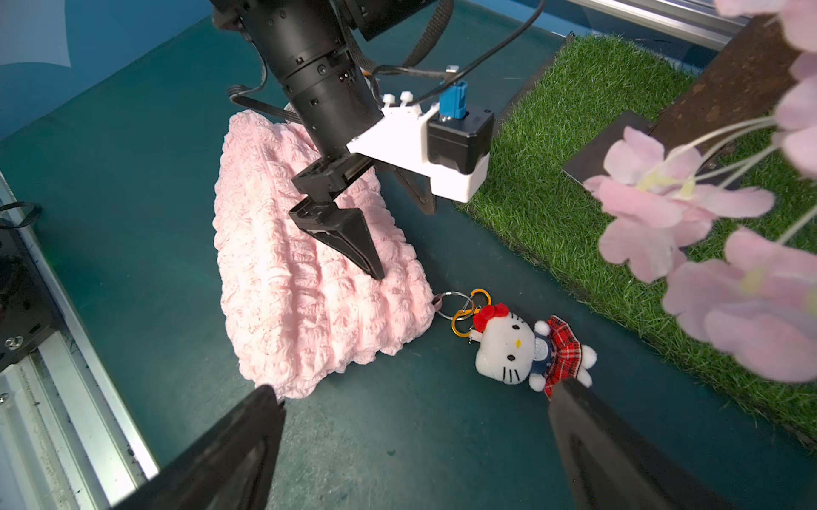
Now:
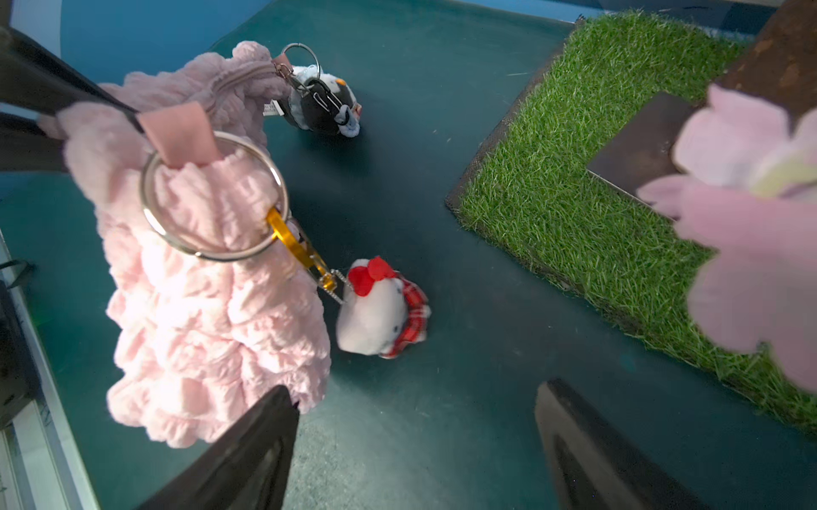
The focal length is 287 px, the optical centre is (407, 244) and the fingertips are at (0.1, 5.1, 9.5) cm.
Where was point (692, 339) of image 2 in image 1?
[625, 307]
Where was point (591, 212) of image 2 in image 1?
[561, 205]
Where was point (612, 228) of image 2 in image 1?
[576, 219]
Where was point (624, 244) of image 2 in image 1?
[584, 232]
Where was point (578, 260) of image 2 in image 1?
[548, 242]
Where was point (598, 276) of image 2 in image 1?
[561, 256]
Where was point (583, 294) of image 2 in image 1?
[548, 269]
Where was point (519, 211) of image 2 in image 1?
[504, 199]
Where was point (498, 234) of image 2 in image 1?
[485, 216]
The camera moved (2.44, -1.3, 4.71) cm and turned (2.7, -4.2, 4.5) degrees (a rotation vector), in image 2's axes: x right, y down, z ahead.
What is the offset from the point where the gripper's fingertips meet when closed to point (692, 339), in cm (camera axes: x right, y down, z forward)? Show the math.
In image 1: (625, 307)
Lens distortion: small
With the camera's turn undone = (625, 307) rotated by (-2.7, 4.2, -4.5) degrees = (668, 306)
Shift in y = 306 - 339 = -33 px
Pixels from centre = 306 - 244 = 62 px
Depth = (focal length * move down - pixels from centre * move ahead) / shift = (287 * (-1.3) - 62 * 4.71) / (-33) = (-373.1 - 292.02) / (-33) = -665.12 / (-33) = 20.2 cm
Right of the camera: about 20.1 cm
Down from the camera: about 6.3 cm
From the fingertips = (right, down, depth) - fingertips = (20.1, 6.3, 20.2) - (0.1, 5.1, 9.5) = (20.0, 1.2, 10.7) cm
Between the fingers? no
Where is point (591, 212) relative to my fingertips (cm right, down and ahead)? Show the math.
In image 1: (561, 205)
Lens distortion: small
With the camera's turn undone = (561, 205) rotated by (-2.7, 4.2, -4.5) degrees = (585, 204)
Shift in y = 204 - 212 = -8 px, too small to triangulate
Depth: about 26.5 cm
Right of the camera: about 17.0 cm
Down from the camera: about -2.7 cm
From the fingertips = (right, down, depth) - fingertips = (17.0, -2.7, 26.5) - (0.1, 5.1, 9.5) = (16.9, -7.8, 17.0) cm
Between the fingers? no
